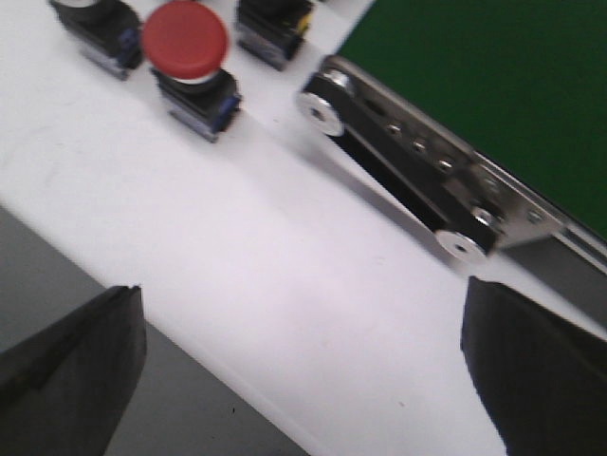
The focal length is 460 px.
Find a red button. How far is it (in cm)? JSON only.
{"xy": [184, 35], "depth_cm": 20.7}
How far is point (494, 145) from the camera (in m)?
0.21
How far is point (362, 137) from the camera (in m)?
0.22
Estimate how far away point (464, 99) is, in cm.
21.9
